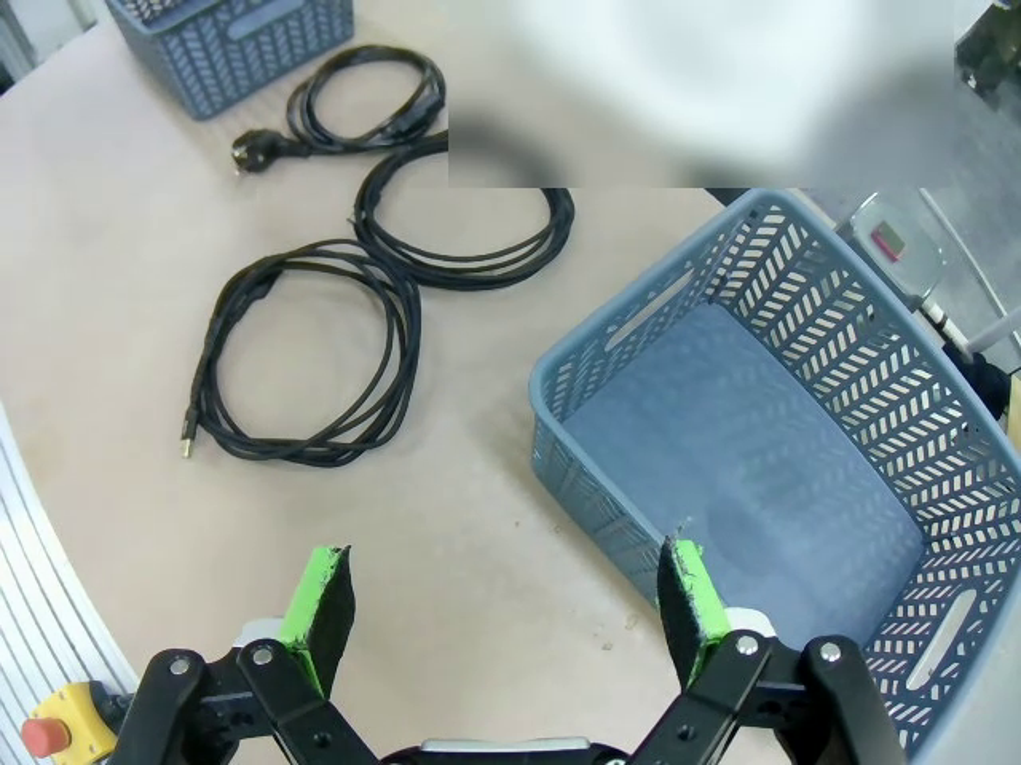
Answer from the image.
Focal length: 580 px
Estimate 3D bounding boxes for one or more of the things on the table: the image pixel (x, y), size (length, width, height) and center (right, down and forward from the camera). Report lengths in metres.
1. coiled black cable: [372, 421], [0.184, 0.160, 0.022], [-0.141, -0.031, 0.389] m
2. coiled black cable: [256, 150], [0.196, 0.150, 0.029], [-0.157, -0.262, 0.474] m
3. coiled black cable: [512, 265], [0.167, 0.121, 0.015], [-0.041, -0.124, 0.437] m

